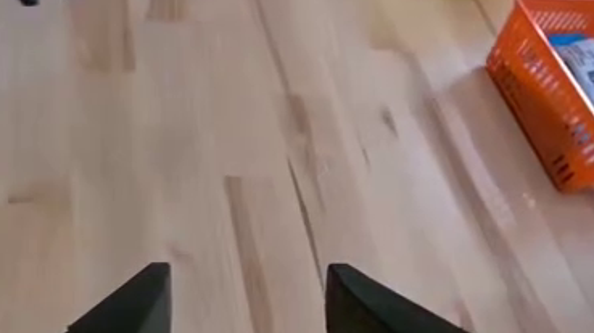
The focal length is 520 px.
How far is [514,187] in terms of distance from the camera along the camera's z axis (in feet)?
1.27

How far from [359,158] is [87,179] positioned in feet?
0.57

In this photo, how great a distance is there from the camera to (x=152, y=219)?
277 mm

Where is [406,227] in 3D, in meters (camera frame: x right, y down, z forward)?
(0.066, 0.038, 0.335)

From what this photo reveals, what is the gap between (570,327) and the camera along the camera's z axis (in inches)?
13.18

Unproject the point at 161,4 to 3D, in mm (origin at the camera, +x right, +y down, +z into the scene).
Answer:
(-97, -116, 372)

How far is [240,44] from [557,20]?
0.25 meters

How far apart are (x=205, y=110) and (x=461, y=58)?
226mm

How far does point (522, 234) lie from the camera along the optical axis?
365 mm

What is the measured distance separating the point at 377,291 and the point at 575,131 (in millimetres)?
333

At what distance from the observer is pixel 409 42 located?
1.445 feet

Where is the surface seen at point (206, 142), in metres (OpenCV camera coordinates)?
(-0.055, -0.015, 0.318)

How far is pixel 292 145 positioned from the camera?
1.115 ft

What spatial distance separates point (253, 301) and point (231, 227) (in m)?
0.04

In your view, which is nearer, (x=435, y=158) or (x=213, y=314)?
(x=213, y=314)

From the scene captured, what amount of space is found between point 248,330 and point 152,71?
176 mm

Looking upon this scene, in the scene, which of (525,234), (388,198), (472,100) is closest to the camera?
(388,198)

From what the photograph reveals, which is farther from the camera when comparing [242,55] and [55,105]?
[242,55]

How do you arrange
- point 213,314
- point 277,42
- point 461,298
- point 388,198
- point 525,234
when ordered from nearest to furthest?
point 213,314 → point 461,298 → point 388,198 → point 525,234 → point 277,42

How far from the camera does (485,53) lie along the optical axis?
465 mm

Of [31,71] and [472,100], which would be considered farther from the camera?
[472,100]

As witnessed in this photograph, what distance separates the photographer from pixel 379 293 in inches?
3.67

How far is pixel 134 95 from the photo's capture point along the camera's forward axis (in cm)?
31.9
